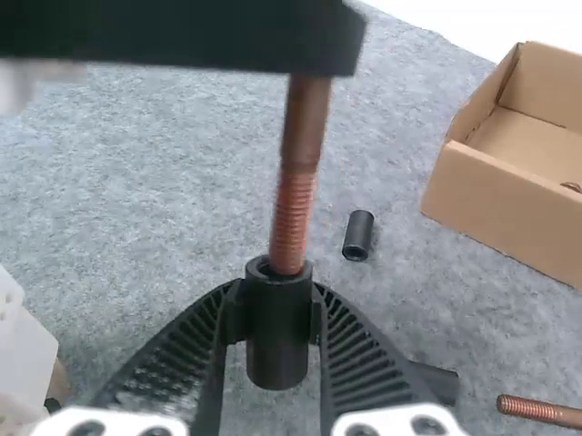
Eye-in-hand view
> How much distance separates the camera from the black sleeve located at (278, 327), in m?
Around 0.115 meters.
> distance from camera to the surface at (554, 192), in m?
It's roughly 0.242 meters from the lens.
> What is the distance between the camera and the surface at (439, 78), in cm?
Looks like 44.2 centimeters.
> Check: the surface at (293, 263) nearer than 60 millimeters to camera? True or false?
false
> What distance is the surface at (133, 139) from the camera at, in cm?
The surface at (133, 139) sits about 35.3 centimeters away.
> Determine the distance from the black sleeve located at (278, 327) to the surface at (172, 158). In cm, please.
~25.9 centimeters
